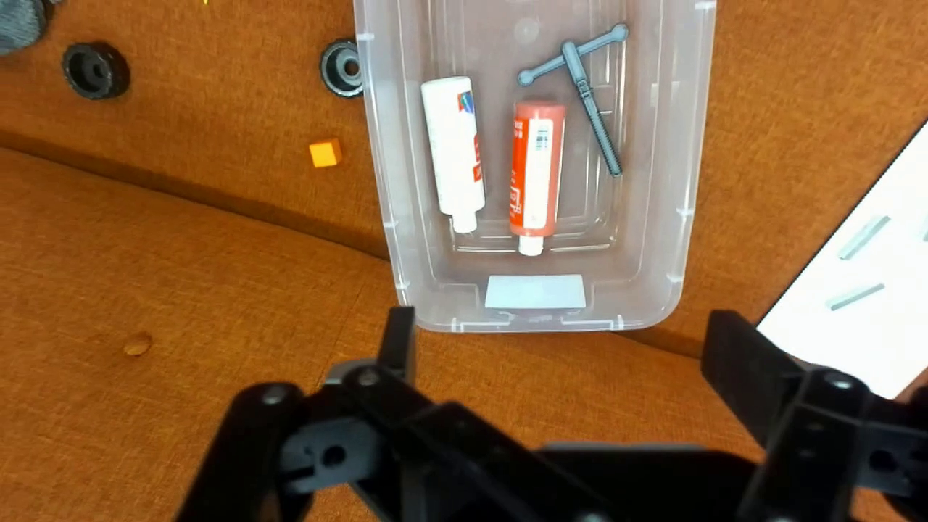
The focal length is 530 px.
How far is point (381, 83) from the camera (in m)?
0.48
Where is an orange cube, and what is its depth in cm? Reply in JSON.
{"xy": [323, 149], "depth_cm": 60.6}
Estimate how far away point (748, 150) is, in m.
0.58
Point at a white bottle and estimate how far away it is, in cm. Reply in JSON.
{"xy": [449, 91], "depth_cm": 54.6}
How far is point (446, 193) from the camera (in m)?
0.59
